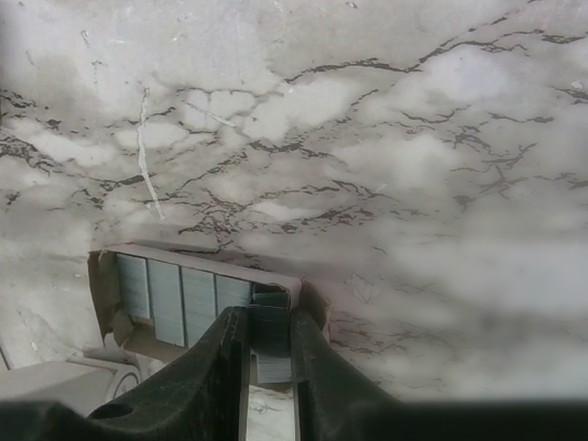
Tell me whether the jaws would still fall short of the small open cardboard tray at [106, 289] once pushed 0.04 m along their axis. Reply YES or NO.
NO.
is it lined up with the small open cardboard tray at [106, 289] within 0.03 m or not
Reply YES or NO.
NO.
